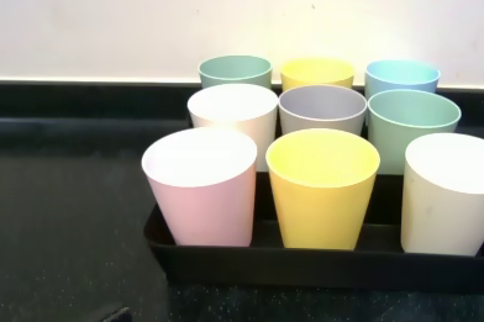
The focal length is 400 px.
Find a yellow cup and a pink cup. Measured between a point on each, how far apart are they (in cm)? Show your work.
Yellow cup: at (321, 159), depth: about 30.2 cm
Pink cup: at (198, 162), depth: about 28.2 cm
Difference in the image plane: about 8.8 cm
Depth difference = 30.2 - 28.2 = 2.0 cm
Distance = sqrt(difference in the image plane^2 + depth difference^2) = sqrt(8.8^2 + 2.0^2) = 9.0 cm
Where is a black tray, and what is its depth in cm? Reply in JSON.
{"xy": [374, 267], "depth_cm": 26.7}
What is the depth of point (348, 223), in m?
0.269
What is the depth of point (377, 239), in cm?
32.3
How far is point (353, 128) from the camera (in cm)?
32.2
